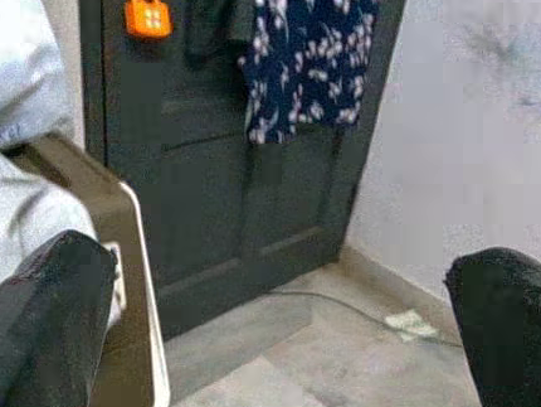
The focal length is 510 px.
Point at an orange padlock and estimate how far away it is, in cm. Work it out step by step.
Pixel: (147, 17)
Edge pixels: (125, 8), (167, 8)
Span in pixels = 167 - 125 = 42 px
Actual span ≈ 6.4 cm
Distance = focal length * actual span / span in pixels = 510 * 6.4 / 42 = 77.7 cm
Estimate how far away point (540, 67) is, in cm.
99.2
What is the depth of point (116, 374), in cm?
36.8
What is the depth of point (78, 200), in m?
0.338
